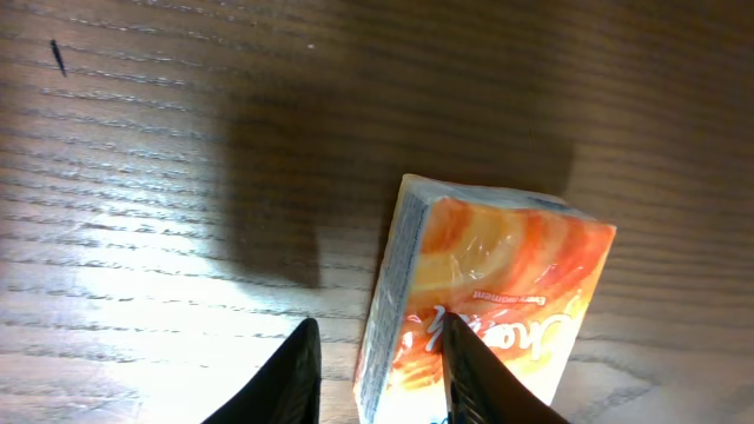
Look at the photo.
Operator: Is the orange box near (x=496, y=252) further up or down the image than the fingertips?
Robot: up
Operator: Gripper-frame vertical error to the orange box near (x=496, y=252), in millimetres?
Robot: up 22 mm
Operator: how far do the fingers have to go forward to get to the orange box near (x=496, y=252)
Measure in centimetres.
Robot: 1.1 cm
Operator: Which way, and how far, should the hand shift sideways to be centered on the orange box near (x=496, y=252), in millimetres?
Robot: right 31 mm
